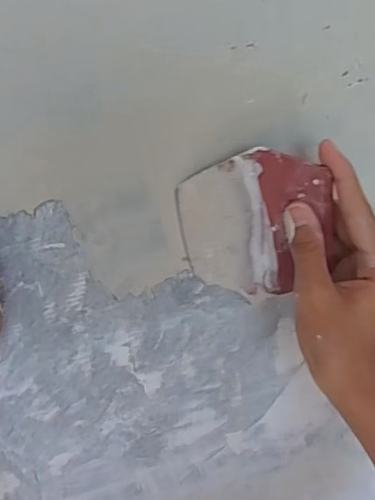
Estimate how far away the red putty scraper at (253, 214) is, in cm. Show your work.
Opposite edges: (179, 224), (337, 224)
Physical size ≈ 9.9 cm
Size in the image = 337 − 179 = 158 px
Focal length ≈ 490 px
Depth = focal length × physical size / size in the image = 490 × 9.9 / 158 = 30.7 cm
